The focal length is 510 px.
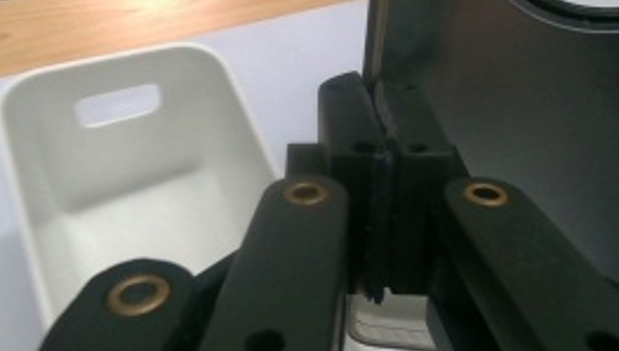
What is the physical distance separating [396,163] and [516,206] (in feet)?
0.068

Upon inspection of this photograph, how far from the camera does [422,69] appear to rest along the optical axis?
12.7 centimetres

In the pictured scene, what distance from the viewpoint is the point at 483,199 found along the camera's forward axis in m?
0.076

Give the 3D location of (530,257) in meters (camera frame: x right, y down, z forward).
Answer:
(0.028, 0.011, 0.064)

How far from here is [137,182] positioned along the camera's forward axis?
29.6 cm

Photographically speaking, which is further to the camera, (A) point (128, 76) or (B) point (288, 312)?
(A) point (128, 76)

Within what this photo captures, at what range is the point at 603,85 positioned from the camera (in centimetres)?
12.2

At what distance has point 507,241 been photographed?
0.068 meters

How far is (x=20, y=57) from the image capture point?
14.43 inches

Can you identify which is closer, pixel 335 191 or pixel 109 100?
pixel 335 191

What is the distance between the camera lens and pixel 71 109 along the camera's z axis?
23.8 cm

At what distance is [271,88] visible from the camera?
358mm

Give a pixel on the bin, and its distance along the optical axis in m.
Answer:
[125, 163], 0.280 m

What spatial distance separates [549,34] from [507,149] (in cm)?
3.8

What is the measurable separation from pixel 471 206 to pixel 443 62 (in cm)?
6.0

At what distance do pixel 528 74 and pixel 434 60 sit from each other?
0.078 feet

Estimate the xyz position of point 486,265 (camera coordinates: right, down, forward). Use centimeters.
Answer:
(2.3, 1.1, 6.4)

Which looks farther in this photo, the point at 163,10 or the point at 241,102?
the point at 163,10

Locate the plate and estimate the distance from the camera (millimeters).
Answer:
(589, 116), 129 millimeters
